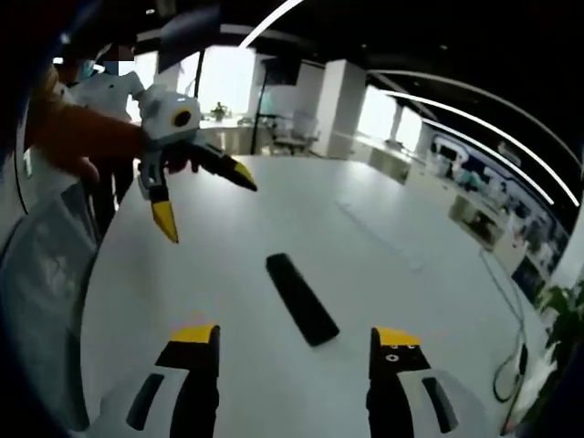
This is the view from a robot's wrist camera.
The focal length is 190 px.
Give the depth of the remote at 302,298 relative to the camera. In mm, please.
It's about 235 millimeters away.
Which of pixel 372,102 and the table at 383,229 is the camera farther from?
Looks like pixel 372,102.
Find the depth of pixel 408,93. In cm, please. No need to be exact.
Pixel 408,93 sits about 313 centimeters away.
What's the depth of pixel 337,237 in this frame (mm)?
Pixel 337,237 sits about 377 millimeters away.
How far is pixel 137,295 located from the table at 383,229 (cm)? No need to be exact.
I'd say 51 centimeters.
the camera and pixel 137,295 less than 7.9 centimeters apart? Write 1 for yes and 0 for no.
0
